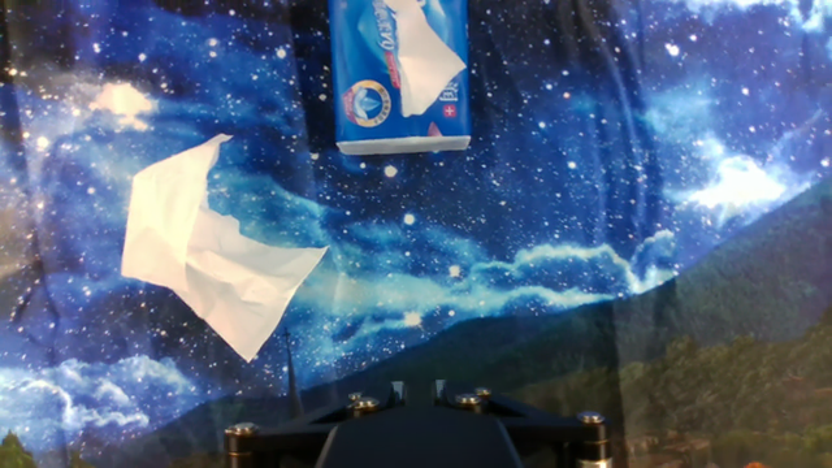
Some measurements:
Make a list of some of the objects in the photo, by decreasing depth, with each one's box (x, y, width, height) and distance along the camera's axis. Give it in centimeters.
1. white tissue: [121, 135, 205, 226]; 38.8 cm
2. blue tissue pack: [329, 0, 142, 155]; 38.1 cm
3. white tissue: [385, 0, 80, 117]; 37.1 cm

